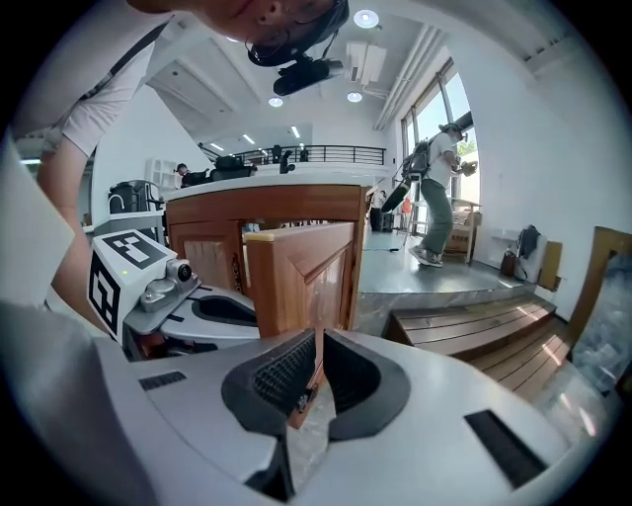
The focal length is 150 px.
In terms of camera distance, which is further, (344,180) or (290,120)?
(290,120)

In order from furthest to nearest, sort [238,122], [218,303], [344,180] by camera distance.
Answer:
[238,122] > [344,180] > [218,303]

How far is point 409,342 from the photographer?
1.812 feet

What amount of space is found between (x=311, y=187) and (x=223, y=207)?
8.95 inches

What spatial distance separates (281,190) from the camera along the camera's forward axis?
0.31 m

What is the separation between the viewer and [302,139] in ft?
20.89

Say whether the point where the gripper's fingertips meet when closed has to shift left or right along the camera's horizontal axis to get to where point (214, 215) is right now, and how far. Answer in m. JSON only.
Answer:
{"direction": "left", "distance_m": 0.265}

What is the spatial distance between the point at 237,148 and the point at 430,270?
9.33 meters

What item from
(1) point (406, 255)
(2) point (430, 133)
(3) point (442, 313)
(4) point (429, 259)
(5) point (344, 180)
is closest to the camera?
(5) point (344, 180)

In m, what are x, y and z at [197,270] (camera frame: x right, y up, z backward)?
(-0.376, -0.058, -0.384)

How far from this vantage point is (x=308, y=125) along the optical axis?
5993 mm

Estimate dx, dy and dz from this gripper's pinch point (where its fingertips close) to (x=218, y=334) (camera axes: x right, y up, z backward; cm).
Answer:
(-8.4, -2.2, -0.3)

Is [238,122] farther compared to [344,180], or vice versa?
[238,122]

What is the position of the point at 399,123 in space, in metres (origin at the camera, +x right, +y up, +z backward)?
(3.403, 5.477, -4.672)

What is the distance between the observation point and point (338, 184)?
0.983ft

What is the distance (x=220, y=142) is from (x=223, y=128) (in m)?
0.77

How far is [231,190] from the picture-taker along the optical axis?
31.8 centimetres

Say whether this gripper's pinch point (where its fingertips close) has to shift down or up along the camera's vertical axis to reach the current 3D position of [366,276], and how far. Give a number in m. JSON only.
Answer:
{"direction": "down", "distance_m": 0.132}

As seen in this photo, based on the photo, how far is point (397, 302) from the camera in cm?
80.3

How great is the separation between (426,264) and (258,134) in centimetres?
876.3

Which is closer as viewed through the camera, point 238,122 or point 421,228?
point 421,228

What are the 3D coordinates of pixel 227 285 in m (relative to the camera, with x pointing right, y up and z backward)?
(-0.265, -0.096, -0.384)

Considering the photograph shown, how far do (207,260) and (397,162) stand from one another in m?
6.95

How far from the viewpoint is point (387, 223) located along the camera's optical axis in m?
6.01

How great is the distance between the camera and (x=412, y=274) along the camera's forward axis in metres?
1.13

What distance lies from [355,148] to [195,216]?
25.719 ft

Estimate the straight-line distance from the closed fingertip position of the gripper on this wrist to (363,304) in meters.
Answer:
0.81
